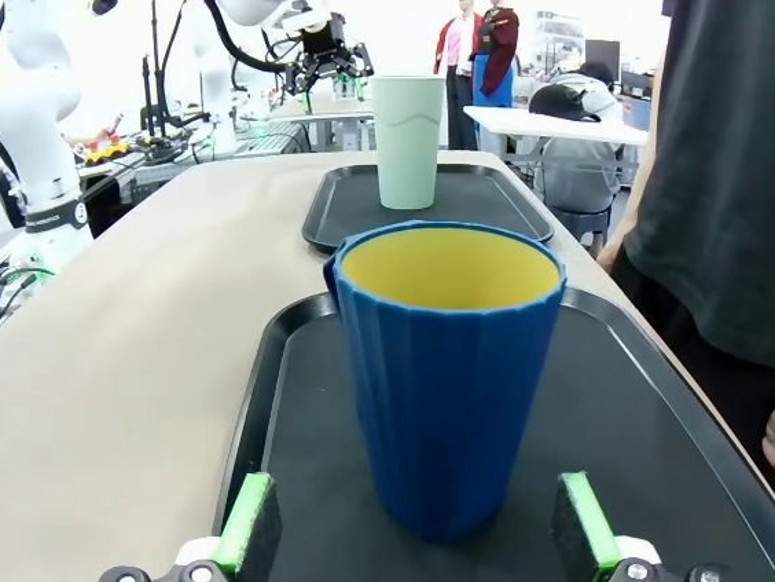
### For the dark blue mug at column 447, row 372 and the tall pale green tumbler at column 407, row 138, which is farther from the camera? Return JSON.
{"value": "tall pale green tumbler"}

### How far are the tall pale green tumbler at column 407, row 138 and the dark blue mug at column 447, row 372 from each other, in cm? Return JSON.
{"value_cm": 45.2}

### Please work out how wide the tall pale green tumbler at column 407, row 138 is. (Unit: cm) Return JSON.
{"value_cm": 7.2}

